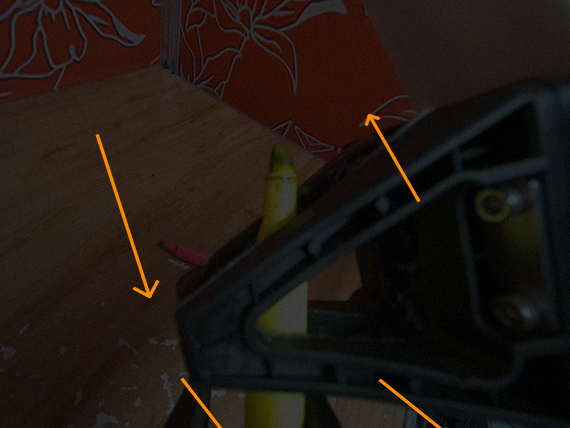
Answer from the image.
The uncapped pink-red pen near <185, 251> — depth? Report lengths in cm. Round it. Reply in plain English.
About 34 centimeters.

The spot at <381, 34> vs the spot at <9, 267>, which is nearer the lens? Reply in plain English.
The nearer one is the spot at <381, 34>.

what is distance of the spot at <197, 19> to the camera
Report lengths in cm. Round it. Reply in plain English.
It's 66 centimeters away.

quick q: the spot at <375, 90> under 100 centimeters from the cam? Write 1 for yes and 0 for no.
1

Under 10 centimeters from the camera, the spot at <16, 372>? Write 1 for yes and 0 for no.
0

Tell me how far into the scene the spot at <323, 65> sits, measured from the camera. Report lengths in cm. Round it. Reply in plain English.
About 60 centimeters.

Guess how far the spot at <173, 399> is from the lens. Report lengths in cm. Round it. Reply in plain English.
Roughly 25 centimeters from the viewpoint.

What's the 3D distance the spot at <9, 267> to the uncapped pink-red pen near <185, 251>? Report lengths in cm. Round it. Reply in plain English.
Best guess: 18 centimeters.

